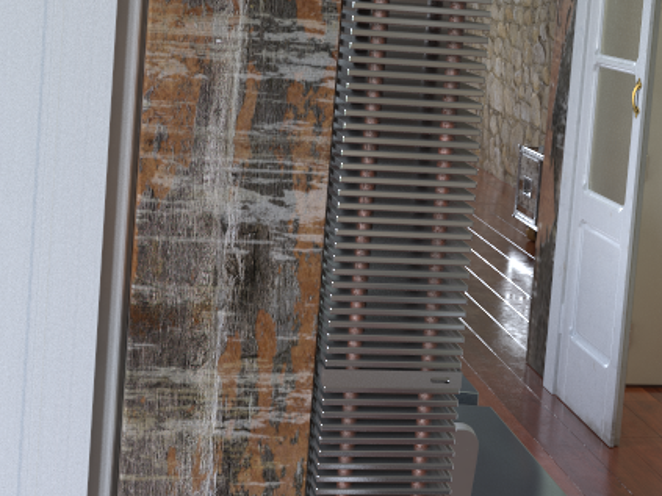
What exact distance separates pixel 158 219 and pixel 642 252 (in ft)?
13.1

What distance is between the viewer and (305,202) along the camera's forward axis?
3.66 feet

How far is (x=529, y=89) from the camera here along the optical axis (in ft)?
29.8

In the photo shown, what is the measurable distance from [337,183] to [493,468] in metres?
1.17

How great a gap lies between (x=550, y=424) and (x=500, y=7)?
5794 mm

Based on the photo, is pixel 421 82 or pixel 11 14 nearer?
pixel 11 14

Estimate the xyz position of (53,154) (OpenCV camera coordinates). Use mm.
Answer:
(-216, -74, 1084)

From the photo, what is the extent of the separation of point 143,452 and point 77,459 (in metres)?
0.05

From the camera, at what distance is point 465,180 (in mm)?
1114

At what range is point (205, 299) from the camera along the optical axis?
1118 mm

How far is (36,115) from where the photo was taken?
108 centimetres

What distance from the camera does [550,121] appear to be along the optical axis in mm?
4994

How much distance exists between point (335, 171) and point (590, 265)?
11.6 feet

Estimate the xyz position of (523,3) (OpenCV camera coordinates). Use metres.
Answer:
(1.31, -1.66, 9.29)

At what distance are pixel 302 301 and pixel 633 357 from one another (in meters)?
4.00

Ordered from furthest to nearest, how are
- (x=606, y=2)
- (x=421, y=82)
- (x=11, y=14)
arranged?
1. (x=606, y=2)
2. (x=421, y=82)
3. (x=11, y=14)

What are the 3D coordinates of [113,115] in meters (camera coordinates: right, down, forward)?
(-0.17, -0.11, 1.10)

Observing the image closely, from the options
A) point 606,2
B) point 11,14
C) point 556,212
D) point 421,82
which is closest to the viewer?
point 11,14

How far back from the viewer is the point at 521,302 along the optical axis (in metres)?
6.13

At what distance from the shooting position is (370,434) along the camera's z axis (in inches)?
45.2

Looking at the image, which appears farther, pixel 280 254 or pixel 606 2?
pixel 606 2

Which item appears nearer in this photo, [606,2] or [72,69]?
[72,69]

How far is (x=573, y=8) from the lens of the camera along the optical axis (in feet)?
15.7
